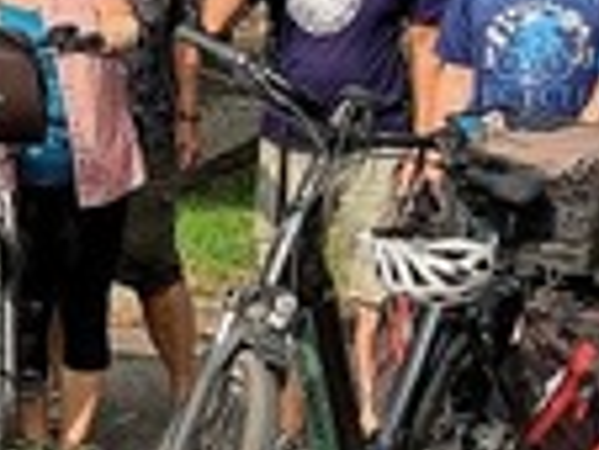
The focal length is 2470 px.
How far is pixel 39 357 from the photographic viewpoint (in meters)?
5.81

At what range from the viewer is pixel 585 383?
480 cm

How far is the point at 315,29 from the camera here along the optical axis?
5.56 m

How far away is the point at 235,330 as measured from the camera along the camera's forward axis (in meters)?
4.37

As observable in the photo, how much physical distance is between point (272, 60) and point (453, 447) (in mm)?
1192

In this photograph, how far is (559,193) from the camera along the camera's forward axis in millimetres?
4687

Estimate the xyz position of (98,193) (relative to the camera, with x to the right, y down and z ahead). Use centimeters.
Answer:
(-43, -7, 532)

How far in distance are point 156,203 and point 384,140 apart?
1301mm

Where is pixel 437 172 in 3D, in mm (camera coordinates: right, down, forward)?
(263, -105, 4956)

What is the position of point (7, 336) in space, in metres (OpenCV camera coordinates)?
(-0.57, 0.22, 4.89)

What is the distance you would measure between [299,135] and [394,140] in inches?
28.2

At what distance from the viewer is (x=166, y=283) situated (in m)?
5.88

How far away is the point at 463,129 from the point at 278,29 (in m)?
0.88

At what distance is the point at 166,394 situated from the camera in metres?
7.00

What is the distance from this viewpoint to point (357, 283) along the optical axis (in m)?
5.33

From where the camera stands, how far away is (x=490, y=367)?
482 centimetres
